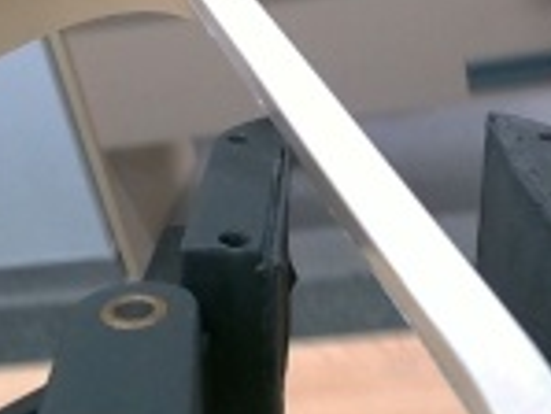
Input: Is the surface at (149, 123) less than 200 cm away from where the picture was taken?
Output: yes
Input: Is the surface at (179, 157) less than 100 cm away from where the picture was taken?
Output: no
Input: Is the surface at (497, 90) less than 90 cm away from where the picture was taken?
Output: no
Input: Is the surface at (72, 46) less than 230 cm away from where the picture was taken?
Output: yes
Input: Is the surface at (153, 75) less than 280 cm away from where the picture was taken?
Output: yes
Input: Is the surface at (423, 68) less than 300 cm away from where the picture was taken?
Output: yes
